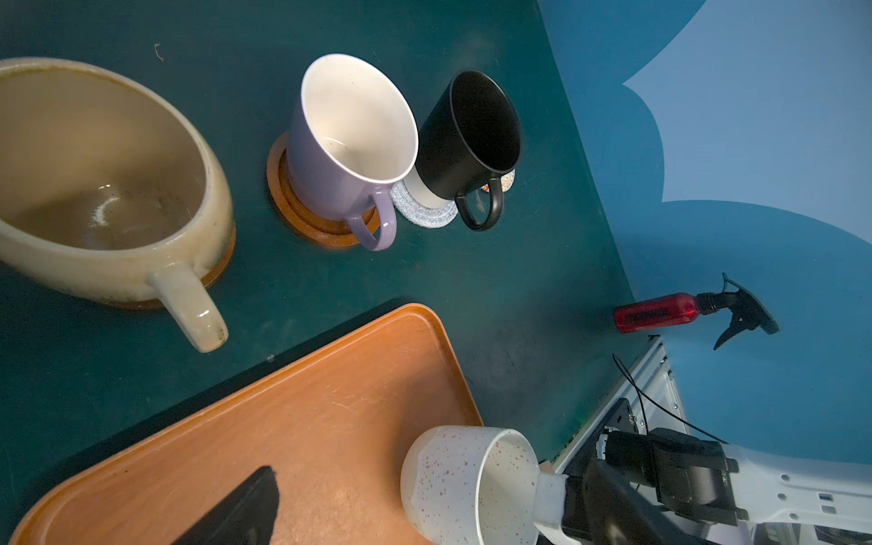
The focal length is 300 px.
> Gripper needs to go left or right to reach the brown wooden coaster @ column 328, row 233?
left
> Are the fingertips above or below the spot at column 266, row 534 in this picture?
above
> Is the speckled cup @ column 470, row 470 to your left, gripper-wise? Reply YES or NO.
NO
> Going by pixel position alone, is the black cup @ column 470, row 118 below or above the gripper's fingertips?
above
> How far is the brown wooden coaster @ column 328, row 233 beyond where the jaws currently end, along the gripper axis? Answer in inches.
8.1 in
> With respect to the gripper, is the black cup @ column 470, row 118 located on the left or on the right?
right
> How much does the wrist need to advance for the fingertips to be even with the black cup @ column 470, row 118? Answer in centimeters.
28.7 cm
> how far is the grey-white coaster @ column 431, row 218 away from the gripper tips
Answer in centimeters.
28.4 cm
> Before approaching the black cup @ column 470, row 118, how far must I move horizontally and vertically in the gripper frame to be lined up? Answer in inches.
right: 1.8 in and up: 4.0 in
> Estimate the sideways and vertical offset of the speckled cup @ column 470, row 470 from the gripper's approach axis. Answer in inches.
right: 1.2 in and down: 4.5 in
